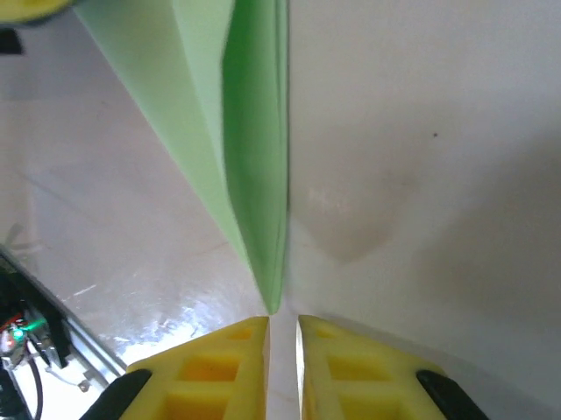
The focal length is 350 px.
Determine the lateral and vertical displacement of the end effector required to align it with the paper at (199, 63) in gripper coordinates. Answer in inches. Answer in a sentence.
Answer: The in-plane displacement from the gripper axis to the paper at (199, 63) amounts to 0.9 in left and 2.6 in up.
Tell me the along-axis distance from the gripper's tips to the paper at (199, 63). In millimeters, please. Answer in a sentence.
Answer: Depth-wise, along the approach, the paper at (199, 63) lies in front of the fingers by 28 mm.
